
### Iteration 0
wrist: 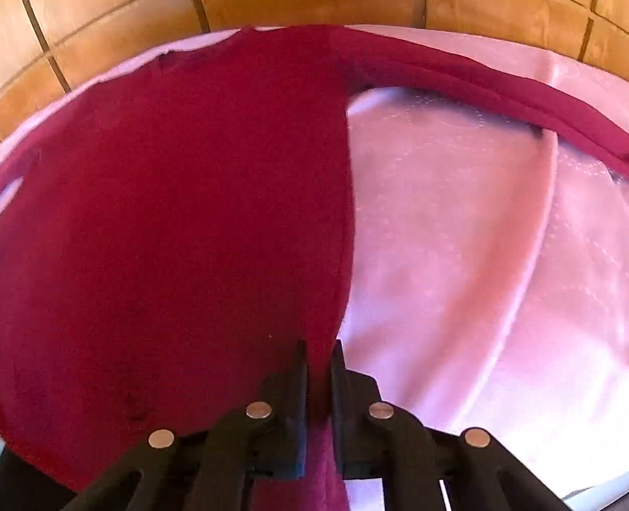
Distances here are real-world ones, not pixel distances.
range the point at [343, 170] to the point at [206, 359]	0.112 m
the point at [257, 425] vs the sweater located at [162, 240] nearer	The point at [257, 425]
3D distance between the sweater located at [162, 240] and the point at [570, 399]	0.223 m
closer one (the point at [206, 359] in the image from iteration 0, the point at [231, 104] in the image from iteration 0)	The point at [206, 359] in the image from iteration 0
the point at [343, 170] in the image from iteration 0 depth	0.158 m

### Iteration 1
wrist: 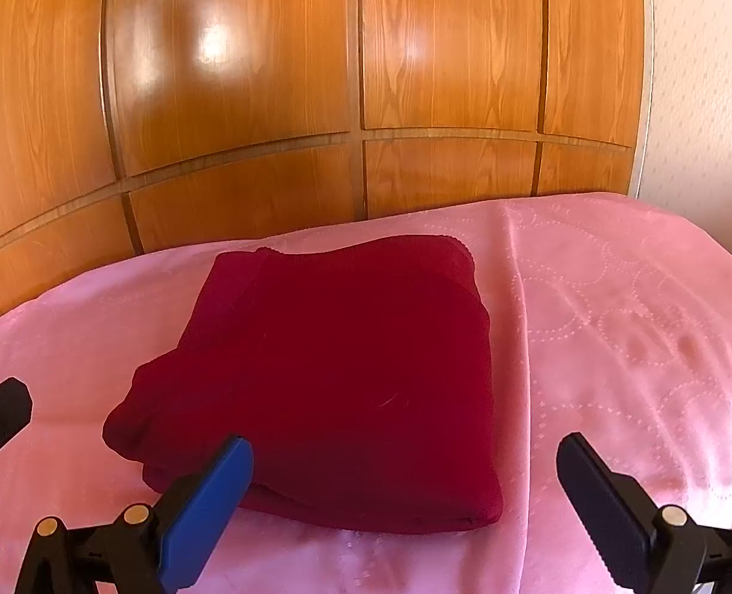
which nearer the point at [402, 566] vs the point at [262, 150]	The point at [402, 566]
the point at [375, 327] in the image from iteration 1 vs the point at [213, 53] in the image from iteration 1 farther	The point at [213, 53] in the image from iteration 1
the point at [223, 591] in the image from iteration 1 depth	0.129 m
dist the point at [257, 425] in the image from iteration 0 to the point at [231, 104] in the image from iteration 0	0.224 m
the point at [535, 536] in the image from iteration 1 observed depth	0.147 m
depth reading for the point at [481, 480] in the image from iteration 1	0.138 m
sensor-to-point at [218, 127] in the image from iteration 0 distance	0.201 m
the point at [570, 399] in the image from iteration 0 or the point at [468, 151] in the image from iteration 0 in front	The point at [570, 399] in the image from iteration 0
